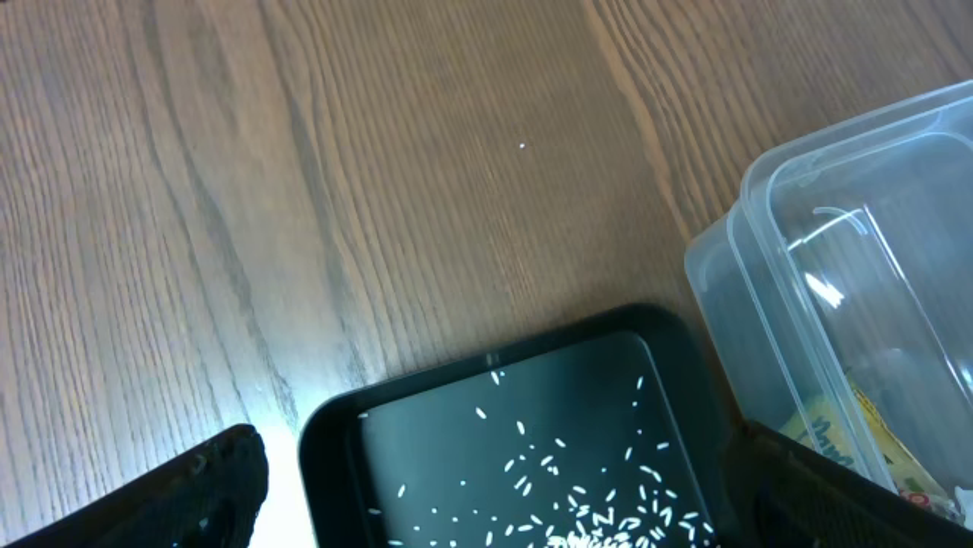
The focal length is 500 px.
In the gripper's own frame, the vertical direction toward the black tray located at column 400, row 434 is down.
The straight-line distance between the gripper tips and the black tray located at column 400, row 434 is 18 cm.
